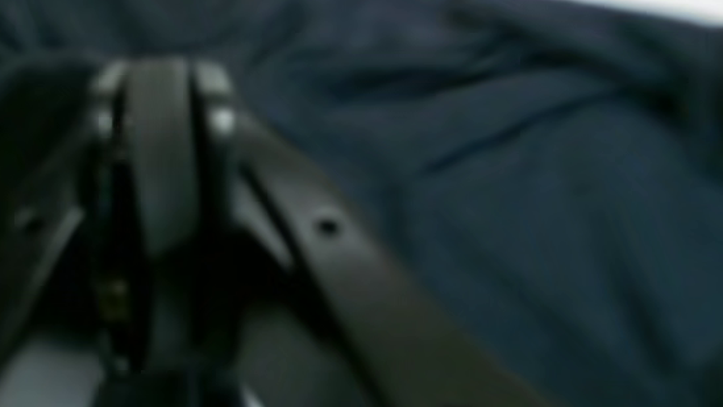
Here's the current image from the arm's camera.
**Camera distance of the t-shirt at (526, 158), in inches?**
Somewhere near 13.8 in.

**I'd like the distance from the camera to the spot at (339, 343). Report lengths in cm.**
The spot at (339, 343) sits about 7.0 cm away.

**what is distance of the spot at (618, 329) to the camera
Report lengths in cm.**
The spot at (618, 329) sits about 32.6 cm away.

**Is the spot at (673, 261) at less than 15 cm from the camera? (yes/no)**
no

